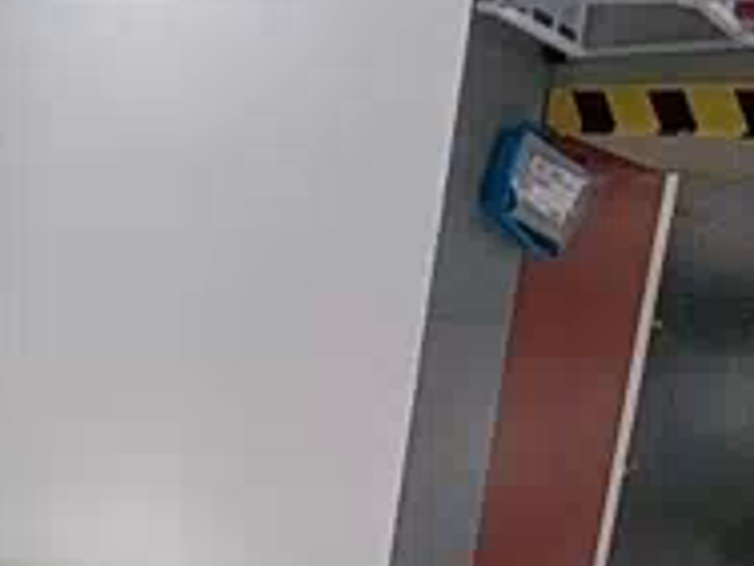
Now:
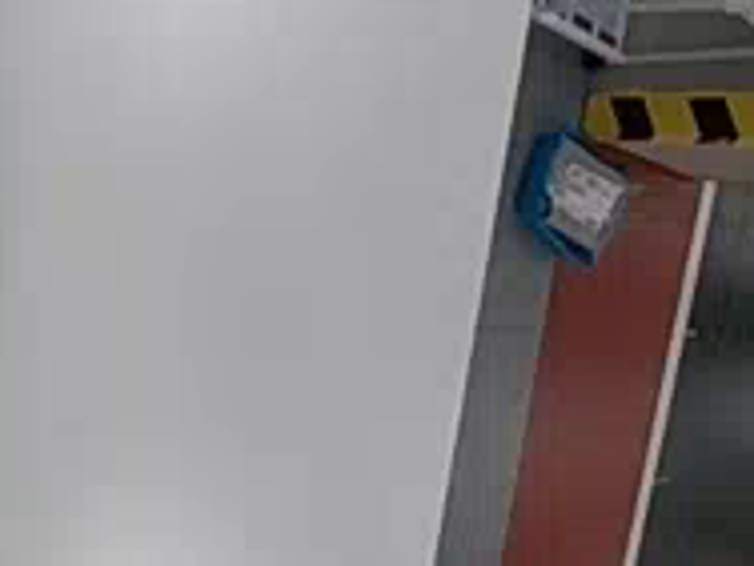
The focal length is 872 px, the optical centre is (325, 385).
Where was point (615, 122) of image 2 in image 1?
[577, 115]
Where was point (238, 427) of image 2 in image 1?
[191, 403]
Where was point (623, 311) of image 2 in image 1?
[590, 302]
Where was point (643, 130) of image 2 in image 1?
[605, 122]
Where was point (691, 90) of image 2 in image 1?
[649, 82]
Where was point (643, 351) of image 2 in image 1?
[610, 342]
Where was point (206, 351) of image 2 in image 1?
[156, 327]
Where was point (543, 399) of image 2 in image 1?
[512, 391]
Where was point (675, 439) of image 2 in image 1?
[644, 429]
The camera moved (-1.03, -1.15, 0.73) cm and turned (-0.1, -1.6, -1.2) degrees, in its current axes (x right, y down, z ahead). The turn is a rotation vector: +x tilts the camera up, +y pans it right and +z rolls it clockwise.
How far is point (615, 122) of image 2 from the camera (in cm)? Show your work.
Match in image 1: (577, 115)
Lens distortion: small
Without the rotation = (577, 115) rotated by (0.1, 1.6, 1.2) degrees = (609, 117)
Shift in x = 609 - 615 = -6 px, too small to triangulate
Depth ≈ 205.8 cm
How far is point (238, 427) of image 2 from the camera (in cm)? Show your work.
Match in image 1: (191, 403)
Lens distortion: small
Without the rotation = (191, 403) rotated by (0.1, 1.6, 1.2) degrees = (215, 399)
Shift in y = 399 - 427 = -28 px
Pixels from centre = 399 - 385 = 14 px
Depth = (focal length × move down - pixels from centre × move ahead) / shift = (872 × (-1.15) - 14 × 0.73) / (-28) = (-1002.8 - 10.22) / (-28) = -1013.02 / (-28) = 36.2 cm
